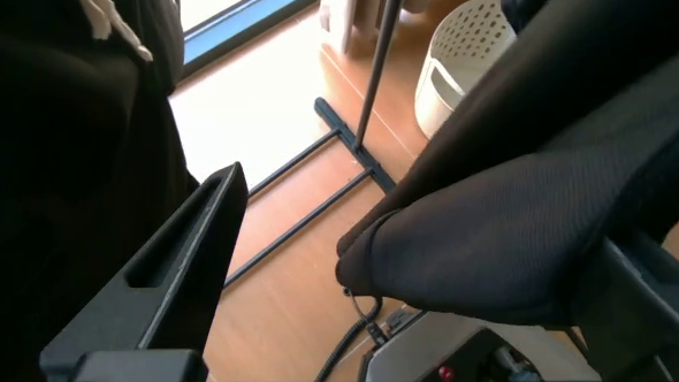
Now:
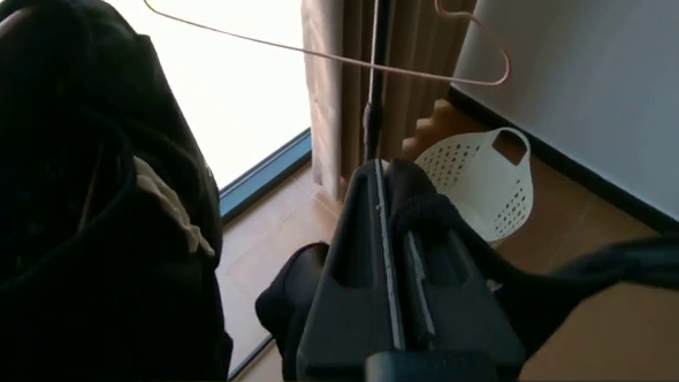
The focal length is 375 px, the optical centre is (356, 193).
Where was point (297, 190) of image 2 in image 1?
[301, 33]
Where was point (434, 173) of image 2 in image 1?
[464, 38]
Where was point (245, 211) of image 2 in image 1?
[237, 50]
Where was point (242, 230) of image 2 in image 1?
[231, 72]
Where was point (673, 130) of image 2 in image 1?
out of view
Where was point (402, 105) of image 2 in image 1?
out of view
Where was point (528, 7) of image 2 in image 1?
out of view
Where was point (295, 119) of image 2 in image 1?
out of view
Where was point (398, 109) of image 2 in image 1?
out of view
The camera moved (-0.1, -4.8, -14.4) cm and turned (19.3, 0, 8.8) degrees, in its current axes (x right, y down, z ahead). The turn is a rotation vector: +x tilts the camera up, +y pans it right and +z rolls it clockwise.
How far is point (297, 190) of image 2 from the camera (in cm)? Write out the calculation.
Same point in image 1: (301, 33)
Lens distortion: small
Without the rotation = (301, 33) rotated by (-19.3, 0, -8.8) degrees = (292, 177)
Parallax in y = 177 - 190 = -13 px
Pixels from centre = 177 - 193 = -16 px
Depth = (focal length * move down - pixels from centre * move ahead) / parallax = (375 * (-4.8) - (-16) * (-14.4)) / (-13) = (-1800 - 230.4) / (-13) = -2030.4 / (-13) = 156.2 cm
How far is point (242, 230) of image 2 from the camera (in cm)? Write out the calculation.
Same point in image 1: (231, 72)
Lens distortion: small
Without the rotation = (231, 72) rotated by (-19.3, 0, -8.8) degrees = (229, 221)
Parallax in x = 229 - 242 = -13 px
Pixels from centre = 229 - 356 = -127 px
Depth = (focal length * move right - pixels from centre * move ahead) / parallax = (375 * (-0.1) - (-127) * (-14.4)) / (-13) = (-37.5 - 1828.8) / (-13) = -1866.3 / (-13) = 143.6 cm
